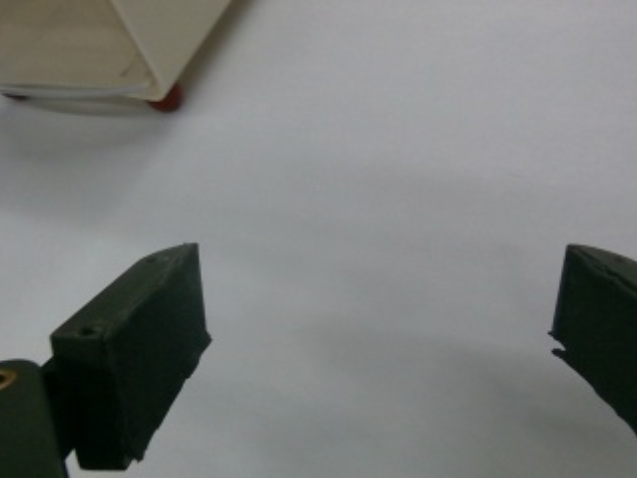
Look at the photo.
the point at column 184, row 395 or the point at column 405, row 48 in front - The point at column 184, row 395
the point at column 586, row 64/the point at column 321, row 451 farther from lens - The point at column 586, row 64
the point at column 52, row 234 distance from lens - 180 mm
